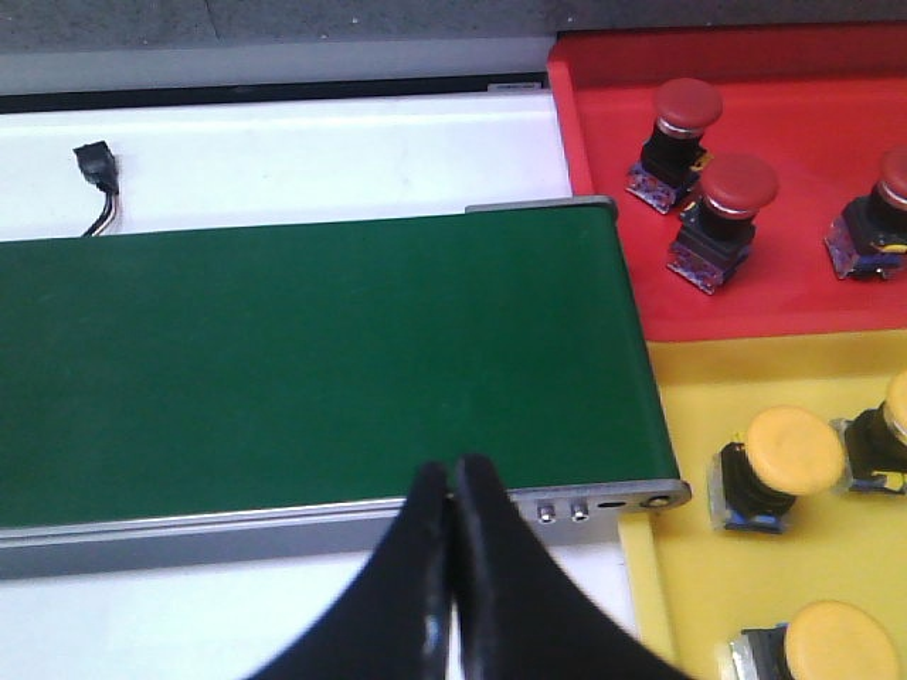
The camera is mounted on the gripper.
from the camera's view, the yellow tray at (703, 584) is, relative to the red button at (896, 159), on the left.
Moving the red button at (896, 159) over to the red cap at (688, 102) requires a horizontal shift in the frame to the left.
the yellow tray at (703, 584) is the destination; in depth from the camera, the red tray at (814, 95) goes closer
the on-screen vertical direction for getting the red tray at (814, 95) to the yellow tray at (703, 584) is down
